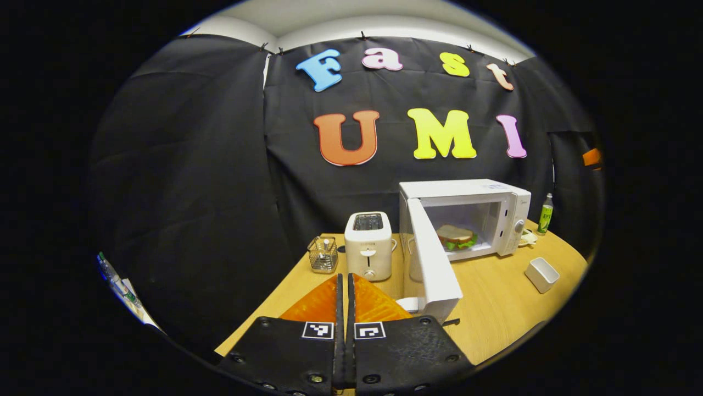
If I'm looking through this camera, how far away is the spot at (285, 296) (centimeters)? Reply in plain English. The spot at (285, 296) sits 35.8 centimeters from the camera.
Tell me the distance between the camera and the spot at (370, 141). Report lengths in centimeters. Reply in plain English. The picture puts the spot at (370, 141) at a depth of 71.8 centimeters.
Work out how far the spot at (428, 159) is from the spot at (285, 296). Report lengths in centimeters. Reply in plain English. The estimated distance from the spot at (285, 296) to the spot at (428, 159) is 78.4 centimeters.
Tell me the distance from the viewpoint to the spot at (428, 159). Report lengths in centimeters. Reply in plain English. The spot at (428, 159) is at a depth of 70.8 centimeters.
